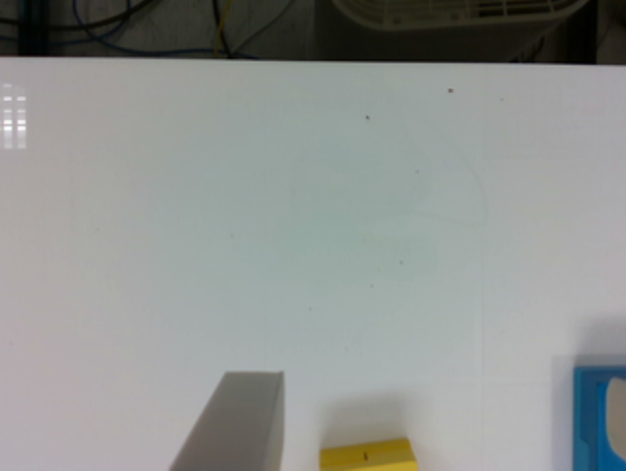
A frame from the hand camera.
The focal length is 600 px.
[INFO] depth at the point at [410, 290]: 13 inches.
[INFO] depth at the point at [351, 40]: 37 inches.
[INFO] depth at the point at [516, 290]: 13 inches.
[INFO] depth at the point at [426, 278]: 13 inches.
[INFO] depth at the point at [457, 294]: 13 inches.
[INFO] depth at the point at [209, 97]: 13 inches.
